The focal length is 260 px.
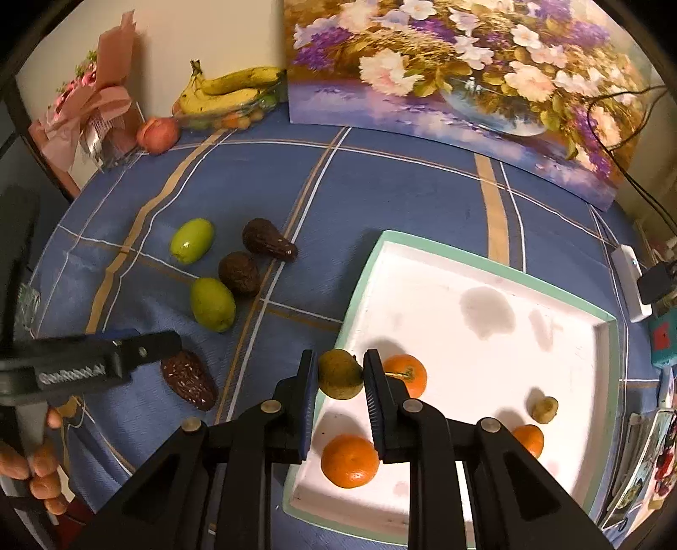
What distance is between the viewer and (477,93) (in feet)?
0.771

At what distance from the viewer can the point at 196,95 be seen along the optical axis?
0.325 metres

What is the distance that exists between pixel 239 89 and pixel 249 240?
322 mm

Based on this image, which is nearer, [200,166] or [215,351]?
[215,351]

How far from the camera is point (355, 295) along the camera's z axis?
187 millimetres

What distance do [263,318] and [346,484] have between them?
146 millimetres

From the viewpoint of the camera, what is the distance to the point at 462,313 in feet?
0.666

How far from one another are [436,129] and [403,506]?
0.435 m

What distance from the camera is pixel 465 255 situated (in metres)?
0.200

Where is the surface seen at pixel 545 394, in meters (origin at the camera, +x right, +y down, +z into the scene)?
(0.188, 0.094, 0.163)

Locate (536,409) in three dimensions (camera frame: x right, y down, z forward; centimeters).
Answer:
(16.5, 9.9, 15.1)

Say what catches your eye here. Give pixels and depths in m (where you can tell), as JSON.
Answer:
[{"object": "red apple", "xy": [158, 133], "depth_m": 0.325}, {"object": "wrapped bouquet", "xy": [91, 114]}, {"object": "white tray", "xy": [486, 262], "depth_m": 0.196}, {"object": "flower painting", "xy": [456, 71]}, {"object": "small yellow-green round fruit", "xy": [339, 375], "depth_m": 0.118}]

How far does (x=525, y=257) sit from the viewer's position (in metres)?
0.221

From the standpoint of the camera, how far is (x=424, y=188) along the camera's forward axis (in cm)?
26.7

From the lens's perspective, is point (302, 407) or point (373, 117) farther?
point (373, 117)

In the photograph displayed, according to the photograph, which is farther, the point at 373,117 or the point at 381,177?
the point at 373,117

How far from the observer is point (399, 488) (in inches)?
5.76
